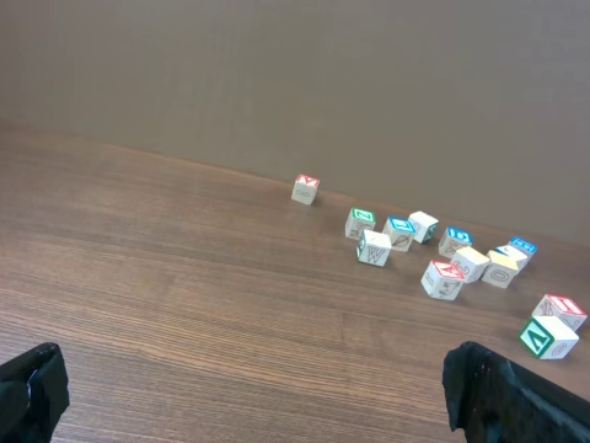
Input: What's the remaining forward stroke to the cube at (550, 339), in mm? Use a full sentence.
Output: To be level with the cube at (550, 339), the gripper must still advance 216 mm.
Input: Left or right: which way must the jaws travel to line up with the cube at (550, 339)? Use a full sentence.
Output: Relative to my fingers, the cube at (550, 339) is on my right.
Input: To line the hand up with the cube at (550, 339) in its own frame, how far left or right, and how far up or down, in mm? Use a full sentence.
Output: To line the gripper up with the cube at (550, 339) in its own frame, it should move 270 mm right and 190 mm down.
